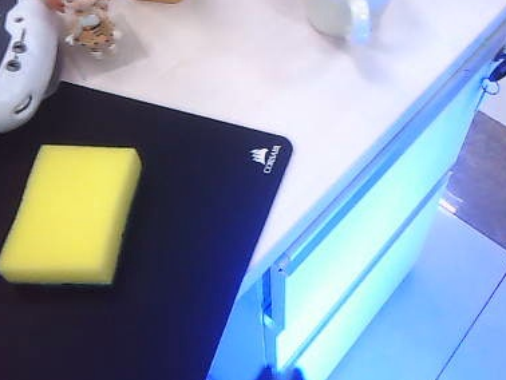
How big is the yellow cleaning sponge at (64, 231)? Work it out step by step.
Actual span ≈ 10.2 cm
Edges: (52, 283), (86, 147)
Span in pixels = sqrt((86 - 52)^2 + (283 - 147)^2) = 140 px
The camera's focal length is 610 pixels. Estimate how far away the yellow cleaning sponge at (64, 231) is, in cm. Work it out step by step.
Distance from the camera = focal length * actual span / span in pixels = 610 * 10.2 / 140 = 44.4 cm
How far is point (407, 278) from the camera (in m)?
1.25
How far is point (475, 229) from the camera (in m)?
1.33
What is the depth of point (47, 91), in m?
0.52
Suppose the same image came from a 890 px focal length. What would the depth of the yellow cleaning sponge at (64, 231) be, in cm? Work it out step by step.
Distance from the camera = focal length * actual span / span in pixels = 890 * 10.2 / 140 = 64.8 cm
